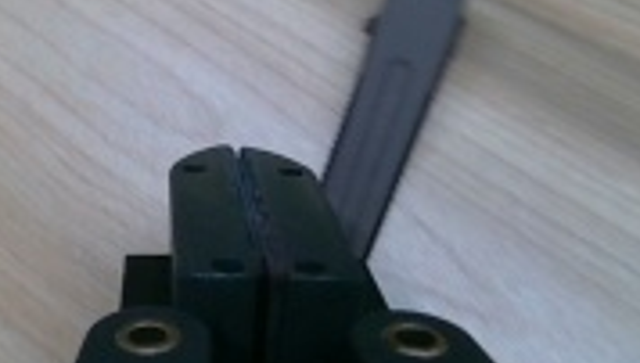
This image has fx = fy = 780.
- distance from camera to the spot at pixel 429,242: 12 centimeters
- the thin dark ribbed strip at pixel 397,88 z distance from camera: 13 centimeters
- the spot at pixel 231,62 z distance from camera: 13 centimeters
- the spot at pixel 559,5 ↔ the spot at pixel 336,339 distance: 8 centimeters
